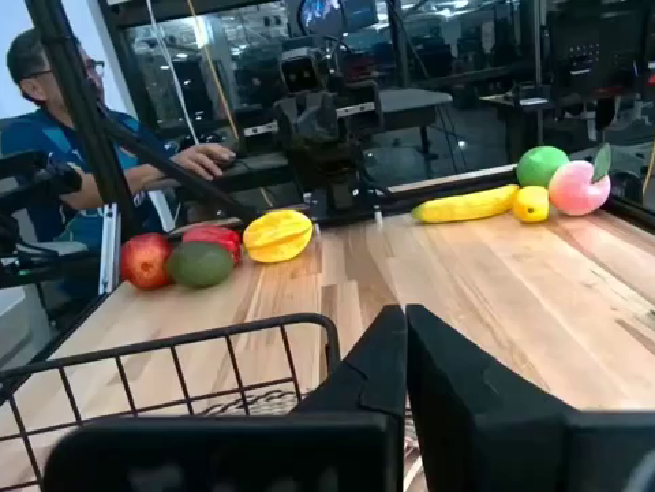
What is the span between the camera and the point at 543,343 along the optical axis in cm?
36.3

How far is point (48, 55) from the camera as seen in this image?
2.181 feet

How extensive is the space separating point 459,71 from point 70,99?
10.837 ft

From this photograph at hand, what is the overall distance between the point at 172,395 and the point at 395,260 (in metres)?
0.307

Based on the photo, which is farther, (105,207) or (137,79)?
(137,79)

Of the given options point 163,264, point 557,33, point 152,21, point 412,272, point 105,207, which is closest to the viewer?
point 412,272

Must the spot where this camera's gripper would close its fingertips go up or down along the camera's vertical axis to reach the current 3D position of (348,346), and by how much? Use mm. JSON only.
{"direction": "down", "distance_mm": 78}

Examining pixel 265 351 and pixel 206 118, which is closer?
pixel 265 351

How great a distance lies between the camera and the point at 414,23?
3.363 metres

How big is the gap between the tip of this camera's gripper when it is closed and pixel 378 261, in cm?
48.1

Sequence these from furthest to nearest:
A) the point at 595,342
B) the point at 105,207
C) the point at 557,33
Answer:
the point at 557,33, the point at 105,207, the point at 595,342

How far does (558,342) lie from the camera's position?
360mm

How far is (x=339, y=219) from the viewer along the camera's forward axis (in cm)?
74.3

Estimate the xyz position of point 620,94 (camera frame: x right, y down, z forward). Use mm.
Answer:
(1521, -785, 2144)

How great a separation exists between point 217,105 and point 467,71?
6.518ft

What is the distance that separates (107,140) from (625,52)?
2407mm

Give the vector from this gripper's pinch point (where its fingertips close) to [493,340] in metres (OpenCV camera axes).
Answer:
(0.128, 0.066, 0.275)

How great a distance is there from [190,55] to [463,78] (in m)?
2.115

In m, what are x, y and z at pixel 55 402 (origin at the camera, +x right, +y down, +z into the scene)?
(-0.257, 0.149, 0.443)

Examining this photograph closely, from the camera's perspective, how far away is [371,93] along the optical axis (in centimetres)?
56.0

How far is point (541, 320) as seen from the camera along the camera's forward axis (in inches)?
15.48

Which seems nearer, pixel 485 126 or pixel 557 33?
pixel 557 33

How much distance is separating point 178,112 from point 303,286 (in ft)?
11.196

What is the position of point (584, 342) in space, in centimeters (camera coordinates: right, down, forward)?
(21.8, 8.1, 35.3)

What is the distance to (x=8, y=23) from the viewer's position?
282.8 cm

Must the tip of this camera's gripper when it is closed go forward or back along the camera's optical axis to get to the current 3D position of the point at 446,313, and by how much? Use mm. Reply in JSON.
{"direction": "forward", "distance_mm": 330}

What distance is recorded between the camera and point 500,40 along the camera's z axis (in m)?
3.322
